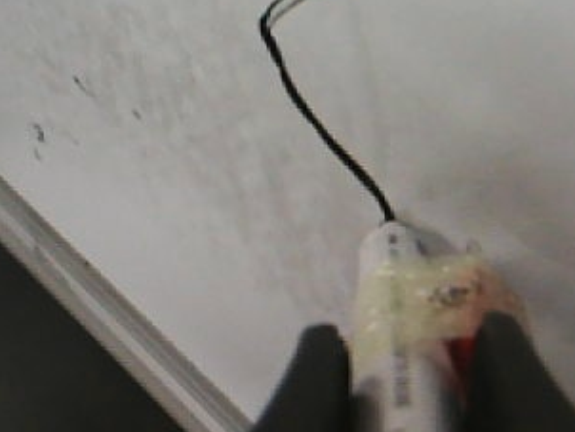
nearer the camera, the spot at pixel (553, 227) or the spot at pixel (14, 250): The spot at pixel (553, 227).
the spot at pixel (385, 427) depth value: 9 centimetres.
the spot at pixel (219, 375) camera depth: 28 centimetres.
